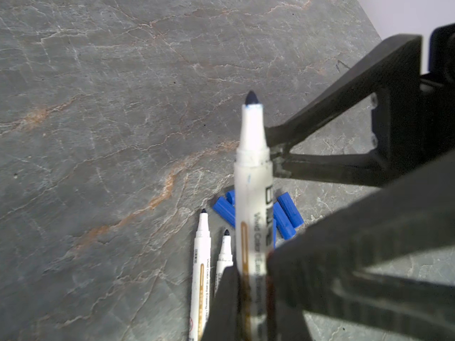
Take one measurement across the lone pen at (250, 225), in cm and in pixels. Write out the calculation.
Real size ≈ 1.3 cm
Opposite edges: (235, 226), (272, 225)
Apparent size = √((272 − 235)² + (226 − 225)²) = 37 px
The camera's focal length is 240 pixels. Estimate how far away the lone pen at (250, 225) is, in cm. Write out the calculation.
Distance from the camera = focal length × real size / apparent size = 240 × 1.3 / 37 = 8.4 cm
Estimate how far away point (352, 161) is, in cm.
11.7
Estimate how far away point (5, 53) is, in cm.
19.8
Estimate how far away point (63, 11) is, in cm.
23.7
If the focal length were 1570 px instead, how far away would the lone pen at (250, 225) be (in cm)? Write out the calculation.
Distance from the camera = focal length × real size / apparent size = 1570 × 1.3 / 37 = 55.2 cm
